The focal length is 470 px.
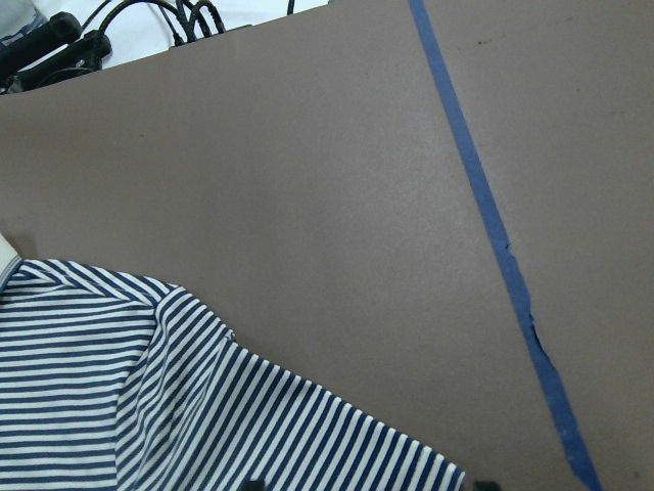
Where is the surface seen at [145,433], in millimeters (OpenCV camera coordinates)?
(-98, 101, 252)

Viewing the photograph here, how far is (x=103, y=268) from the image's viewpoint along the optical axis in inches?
12.13

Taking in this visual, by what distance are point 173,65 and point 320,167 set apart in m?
0.159

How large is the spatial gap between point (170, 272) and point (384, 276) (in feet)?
0.441

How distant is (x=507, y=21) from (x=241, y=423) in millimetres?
308

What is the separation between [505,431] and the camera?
0.743 ft

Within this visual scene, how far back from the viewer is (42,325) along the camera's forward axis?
0.293m

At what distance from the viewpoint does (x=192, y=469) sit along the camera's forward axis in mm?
241

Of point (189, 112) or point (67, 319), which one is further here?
point (189, 112)

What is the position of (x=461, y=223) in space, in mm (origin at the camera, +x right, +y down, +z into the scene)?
(77, -12, 272)

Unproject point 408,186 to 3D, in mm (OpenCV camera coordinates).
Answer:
(49, -35, 288)

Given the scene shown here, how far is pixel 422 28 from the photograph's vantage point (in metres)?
0.336

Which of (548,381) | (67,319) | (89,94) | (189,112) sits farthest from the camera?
(89,94)

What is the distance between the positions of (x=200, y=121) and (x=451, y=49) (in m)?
0.182

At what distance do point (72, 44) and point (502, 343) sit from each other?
524 mm

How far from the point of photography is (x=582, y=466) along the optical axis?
8.44 inches

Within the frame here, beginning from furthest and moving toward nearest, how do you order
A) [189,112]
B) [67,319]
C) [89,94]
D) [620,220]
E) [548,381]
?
[89,94]
[189,112]
[67,319]
[620,220]
[548,381]

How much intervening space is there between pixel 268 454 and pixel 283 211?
5.52 inches

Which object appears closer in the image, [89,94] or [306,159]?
[306,159]

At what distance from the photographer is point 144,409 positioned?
25.7cm

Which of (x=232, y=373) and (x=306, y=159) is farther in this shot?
(x=306, y=159)

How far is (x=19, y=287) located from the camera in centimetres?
30.6

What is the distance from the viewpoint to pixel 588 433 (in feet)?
0.720
